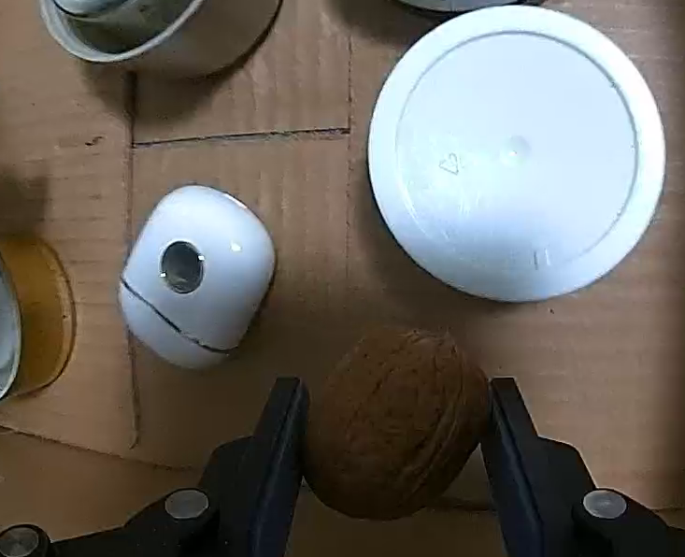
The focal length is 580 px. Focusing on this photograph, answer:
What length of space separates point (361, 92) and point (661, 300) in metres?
0.11

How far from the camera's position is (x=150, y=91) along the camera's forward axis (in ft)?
0.62

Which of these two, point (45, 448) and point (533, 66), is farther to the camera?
point (45, 448)

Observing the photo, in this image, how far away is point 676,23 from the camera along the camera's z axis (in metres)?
0.14

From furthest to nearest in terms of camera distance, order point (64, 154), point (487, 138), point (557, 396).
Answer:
point (64, 154), point (557, 396), point (487, 138)

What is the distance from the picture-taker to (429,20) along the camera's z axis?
156 mm

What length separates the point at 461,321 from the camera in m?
0.17

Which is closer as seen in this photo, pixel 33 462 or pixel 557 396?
pixel 557 396

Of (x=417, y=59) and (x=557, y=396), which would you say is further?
(x=557, y=396)

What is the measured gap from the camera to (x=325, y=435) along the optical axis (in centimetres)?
10.4

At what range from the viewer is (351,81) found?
0.547 ft

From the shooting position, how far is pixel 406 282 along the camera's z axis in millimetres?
169

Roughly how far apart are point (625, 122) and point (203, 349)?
0.13m

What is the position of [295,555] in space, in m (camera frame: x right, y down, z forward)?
(-0.014, 0.079, 0.151)

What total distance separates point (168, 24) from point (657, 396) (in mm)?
173

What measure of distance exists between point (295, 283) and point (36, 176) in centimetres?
11.7

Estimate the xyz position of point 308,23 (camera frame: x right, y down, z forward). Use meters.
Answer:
(-0.012, -0.080, 0.169)

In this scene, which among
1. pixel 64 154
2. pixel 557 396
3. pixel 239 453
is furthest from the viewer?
pixel 64 154

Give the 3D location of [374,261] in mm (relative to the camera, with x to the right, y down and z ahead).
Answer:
(9, -5, 171)

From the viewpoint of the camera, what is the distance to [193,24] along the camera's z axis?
13.8 cm

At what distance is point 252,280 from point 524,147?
87 millimetres

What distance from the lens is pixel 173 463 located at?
0.660ft

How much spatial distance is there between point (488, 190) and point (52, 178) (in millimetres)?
167
